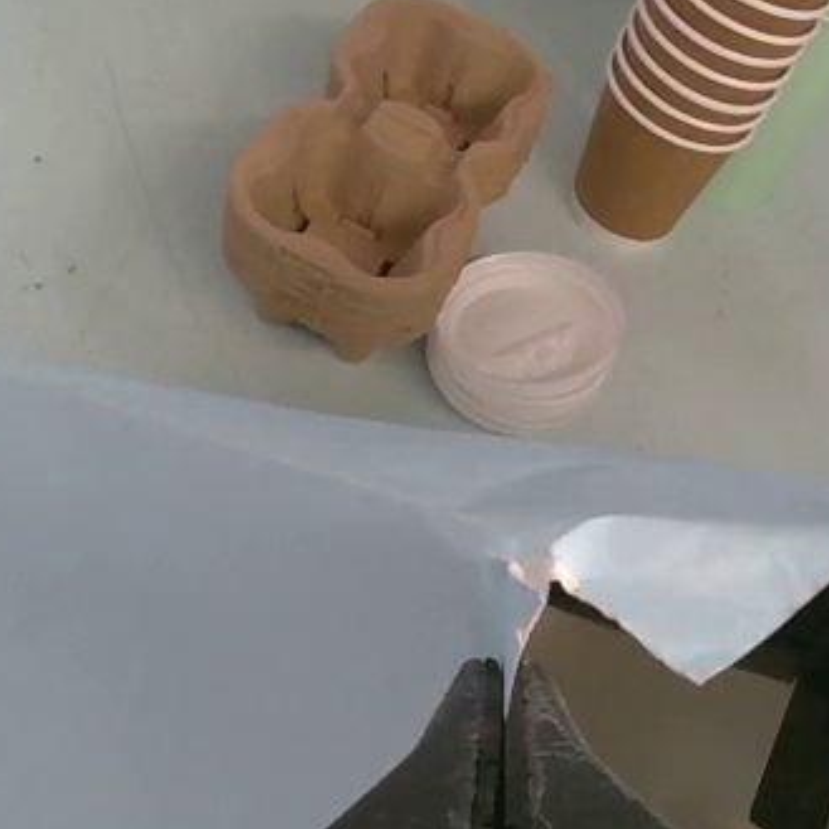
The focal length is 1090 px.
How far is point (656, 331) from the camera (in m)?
0.619
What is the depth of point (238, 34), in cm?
62.9
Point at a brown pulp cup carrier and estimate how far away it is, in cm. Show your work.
Position in the image: (374, 167)
Opposite edges: (280, 113), (474, 226)
Size in the image = √((474 - 280)² + (226 - 113)²) = 225 px
Actual size ≈ 10.2 cm
Distance = focal length × actual size / size in the image = 1090 × 10.2 / 225 = 49.4 cm
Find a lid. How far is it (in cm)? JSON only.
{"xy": [530, 318], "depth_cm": 54.4}
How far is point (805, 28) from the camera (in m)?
0.530
